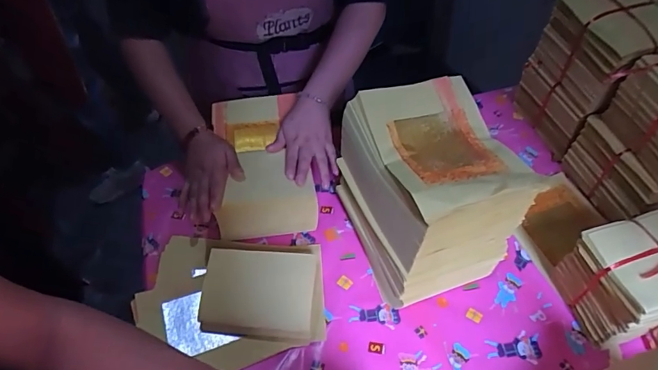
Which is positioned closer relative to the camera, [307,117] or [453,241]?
[453,241]

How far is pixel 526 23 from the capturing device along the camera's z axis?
1.523 metres

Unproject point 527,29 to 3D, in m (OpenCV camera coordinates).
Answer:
(0.705, -0.553, 1.549)

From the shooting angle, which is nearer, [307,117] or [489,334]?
[489,334]

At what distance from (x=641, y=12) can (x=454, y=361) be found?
589 mm

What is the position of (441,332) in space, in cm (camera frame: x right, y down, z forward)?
(16.3, 21.4, 63.0)

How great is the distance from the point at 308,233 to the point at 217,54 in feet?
1.306

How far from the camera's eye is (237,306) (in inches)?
24.48

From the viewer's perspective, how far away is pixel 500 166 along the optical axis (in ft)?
1.730

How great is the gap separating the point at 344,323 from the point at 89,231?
4.528ft

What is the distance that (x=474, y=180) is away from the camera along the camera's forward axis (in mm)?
509

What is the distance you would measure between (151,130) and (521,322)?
61.14 inches

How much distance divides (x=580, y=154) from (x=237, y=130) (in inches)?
23.24

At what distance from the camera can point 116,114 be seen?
5.330ft

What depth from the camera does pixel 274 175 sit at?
2.216ft

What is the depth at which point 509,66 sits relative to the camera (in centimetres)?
168.2

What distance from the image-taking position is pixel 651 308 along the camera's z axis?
0.516m

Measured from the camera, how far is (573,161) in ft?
2.541

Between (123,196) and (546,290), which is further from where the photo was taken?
(123,196)

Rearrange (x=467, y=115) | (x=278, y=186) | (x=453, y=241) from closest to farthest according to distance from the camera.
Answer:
(x=453, y=241), (x=467, y=115), (x=278, y=186)

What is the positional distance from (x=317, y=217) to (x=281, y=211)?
7.1 centimetres

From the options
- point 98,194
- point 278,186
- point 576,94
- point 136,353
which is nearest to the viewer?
point 136,353

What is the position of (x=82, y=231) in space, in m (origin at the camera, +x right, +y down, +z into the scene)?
(-0.933, 0.176, 1.650)
